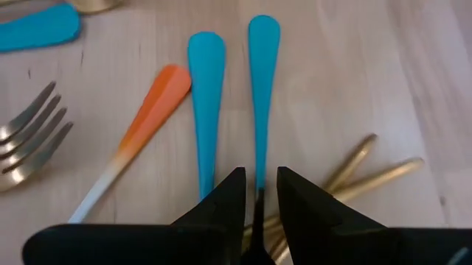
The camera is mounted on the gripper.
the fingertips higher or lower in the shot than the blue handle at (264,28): lower
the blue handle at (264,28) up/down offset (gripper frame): up 7 cm
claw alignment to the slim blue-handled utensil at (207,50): left 3 cm, up 5 cm
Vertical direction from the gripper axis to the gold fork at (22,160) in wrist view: up
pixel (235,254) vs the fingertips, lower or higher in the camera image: lower
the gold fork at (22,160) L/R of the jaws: left
